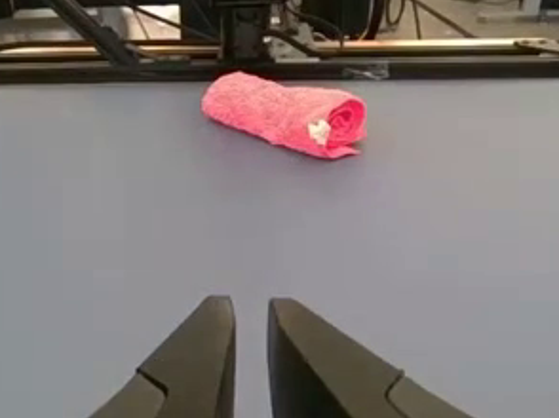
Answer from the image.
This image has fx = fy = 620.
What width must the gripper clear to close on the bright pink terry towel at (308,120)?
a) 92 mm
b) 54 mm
b
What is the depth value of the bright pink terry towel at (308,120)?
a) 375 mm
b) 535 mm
b
